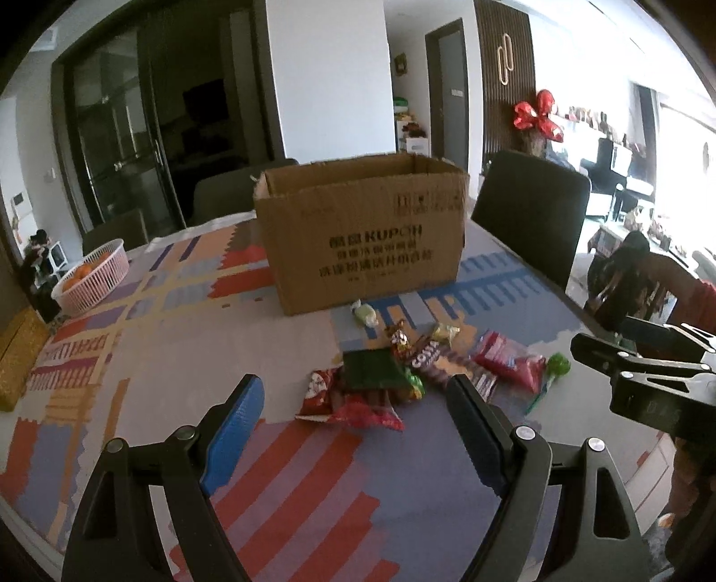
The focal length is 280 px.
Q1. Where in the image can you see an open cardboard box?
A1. (363, 233)

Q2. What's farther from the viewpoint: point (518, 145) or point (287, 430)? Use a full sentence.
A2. Measured from the camera, the farther of point (518, 145) and point (287, 430) is point (518, 145).

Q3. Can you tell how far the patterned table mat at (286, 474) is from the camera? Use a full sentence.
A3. The camera depth at the patterned table mat at (286, 474) is 18.4 centimetres.

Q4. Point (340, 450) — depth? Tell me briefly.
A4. The depth of point (340, 450) is 20.1 centimetres.

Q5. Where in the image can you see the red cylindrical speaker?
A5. I'd need a view that shows the red cylindrical speaker, and this one doesn't.

